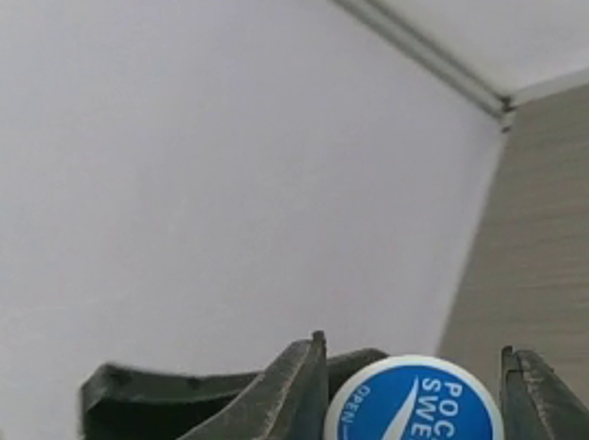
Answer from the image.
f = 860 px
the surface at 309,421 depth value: 4.7 inches.
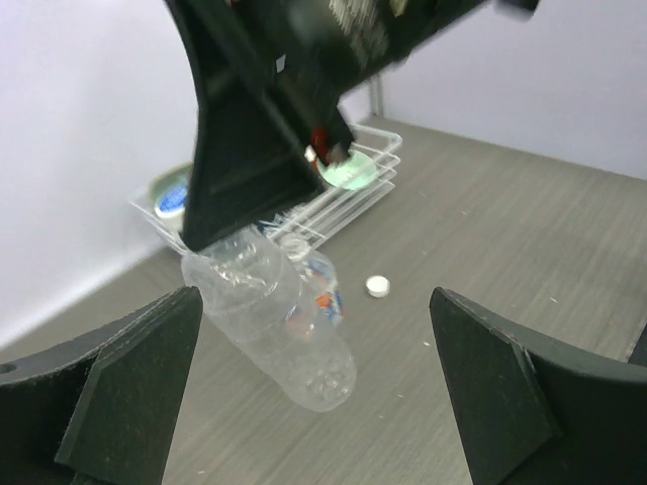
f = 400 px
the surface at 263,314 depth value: 9.5 inches.
